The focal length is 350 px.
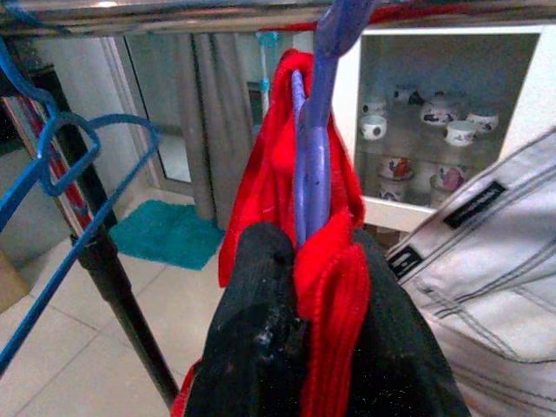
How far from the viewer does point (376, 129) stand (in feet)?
2.209

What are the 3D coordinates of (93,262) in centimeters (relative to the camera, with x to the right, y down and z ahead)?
(-15.7, 5.0, 29.2)

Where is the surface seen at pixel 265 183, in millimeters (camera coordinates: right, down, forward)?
(-5, -7, 131)

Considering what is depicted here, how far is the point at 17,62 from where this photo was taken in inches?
8.29

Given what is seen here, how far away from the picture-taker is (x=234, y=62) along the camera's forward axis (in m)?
0.909

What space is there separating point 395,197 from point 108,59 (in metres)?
1.200

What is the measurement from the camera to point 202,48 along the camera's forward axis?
88.4 cm

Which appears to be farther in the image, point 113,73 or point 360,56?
point 113,73

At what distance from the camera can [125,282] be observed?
326 millimetres

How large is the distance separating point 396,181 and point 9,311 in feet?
3.975

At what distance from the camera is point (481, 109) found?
2.044 feet

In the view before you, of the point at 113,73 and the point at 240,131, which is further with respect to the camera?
the point at 113,73

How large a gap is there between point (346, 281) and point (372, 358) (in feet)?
0.043

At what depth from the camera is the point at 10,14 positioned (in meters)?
0.171

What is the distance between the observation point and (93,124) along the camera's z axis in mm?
270

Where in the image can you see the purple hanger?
(312, 160)

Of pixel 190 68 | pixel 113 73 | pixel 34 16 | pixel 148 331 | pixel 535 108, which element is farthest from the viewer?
pixel 113 73

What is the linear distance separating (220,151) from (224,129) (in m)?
0.080
